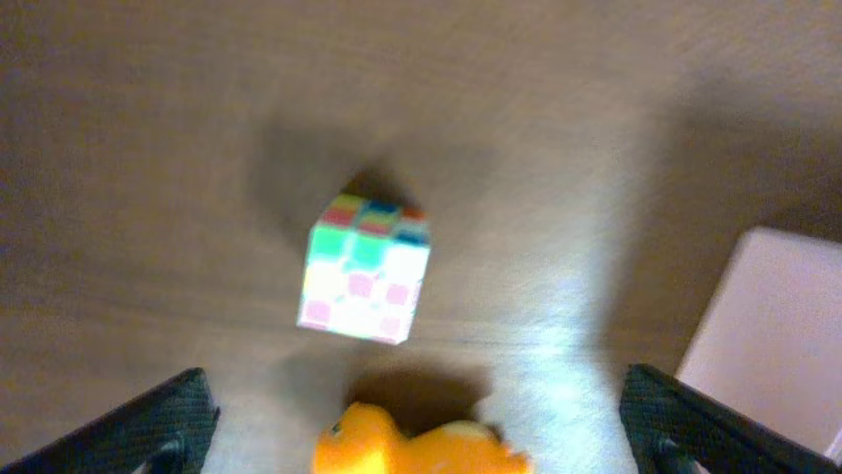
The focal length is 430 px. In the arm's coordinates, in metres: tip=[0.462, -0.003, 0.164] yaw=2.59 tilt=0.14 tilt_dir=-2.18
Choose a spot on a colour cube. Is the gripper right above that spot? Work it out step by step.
Colour cube: at (370, 236)
Going straight down, the gripper lands at: (420, 204)
Gap right in the picture ≈ -0.025 m
Gap up in the picture ≈ -0.002 m
Picture right, in the arm's axes = (cos(yaw), sin(yaw)) = (cos(2.59), sin(2.59)) = (-0.852, 0.524)
Picture up, in the arm's axes = (-sin(yaw), cos(yaw)) = (-0.524, -0.852)
Move = gap right × picture right + gap up × picture up = -0.025 × (-0.852, 0.524) + (-0.002) × (-0.524, -0.852) = (0.022, -0.011) m
Target = tip + move = (0.462, -0.003) + (0.022, -0.011) = (0.484, -0.014) m
Length of the move = √(0.022² + (-0.011)²) = 0.025 m
Lined up (within 0.02 m)? 0.025 ≥ 0.02, so no
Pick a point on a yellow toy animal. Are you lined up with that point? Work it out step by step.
Yellow toy animal: at (363, 448)
Going straight down, the gripper lands at: (420, 204)
Gap right in the picture ≈ -0.034 m
Gap up in the picture ≈ -0.147 m
Picture right, in the arm's axes = (cos(yaw), sin(yaw)) = (cos(2.59), sin(2.59)) = (-0.852, 0.524)
Picture up, in the arm's axes = (-sin(yaw), cos(yaw)) = (-0.524, -0.852)
Move = gap right × picture right + gap up × picture up = -0.034 × (-0.852, 0.524) + (-0.147) × (-0.524, -0.852) = (0.106, 0.107) m
Target = tip + move = (0.462, -0.003) + (0.106, 0.107) = (0.568, 0.104) m
Length of the move = √(0.106² + 0.107²) = 0.151 m
Lined up (within 0.02 m)? 0.151 ≥ 0.02, so no
